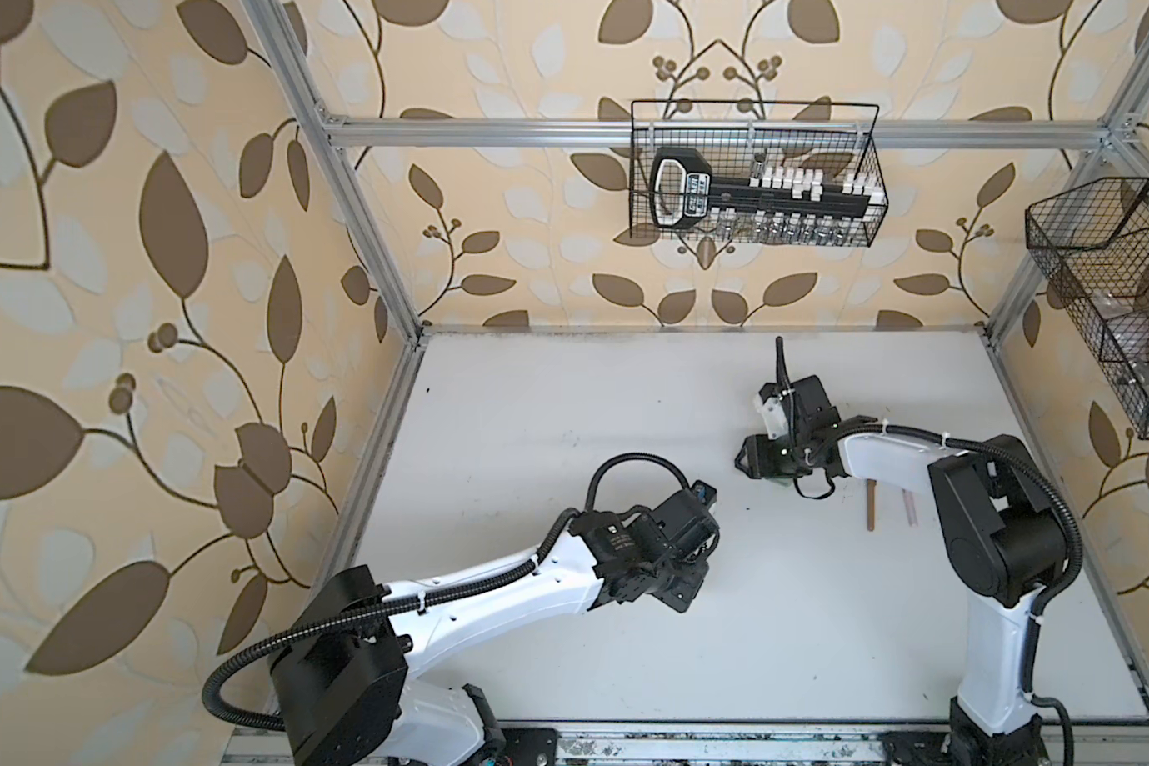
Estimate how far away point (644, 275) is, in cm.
116.1
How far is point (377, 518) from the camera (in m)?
0.988
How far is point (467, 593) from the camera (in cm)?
46.8
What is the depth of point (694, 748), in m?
0.764
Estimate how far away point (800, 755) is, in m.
0.759
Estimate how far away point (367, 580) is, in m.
0.454
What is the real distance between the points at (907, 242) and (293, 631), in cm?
106.1
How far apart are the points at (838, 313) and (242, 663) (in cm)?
109.7
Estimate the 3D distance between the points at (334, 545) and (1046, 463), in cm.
122.1
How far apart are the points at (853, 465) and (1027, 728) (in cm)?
32.0
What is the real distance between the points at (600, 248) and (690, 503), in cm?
63.3
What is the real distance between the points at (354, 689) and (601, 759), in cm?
45.7
